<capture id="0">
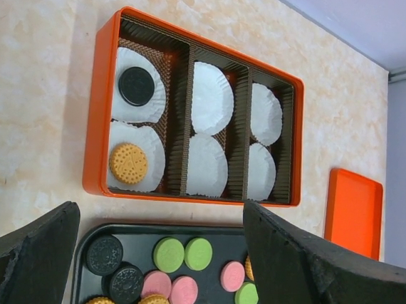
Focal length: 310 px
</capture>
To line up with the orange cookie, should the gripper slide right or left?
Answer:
left
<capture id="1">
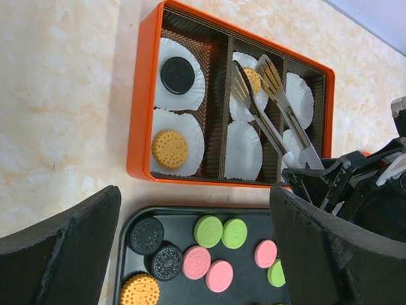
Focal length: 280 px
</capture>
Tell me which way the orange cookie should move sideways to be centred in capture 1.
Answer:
right
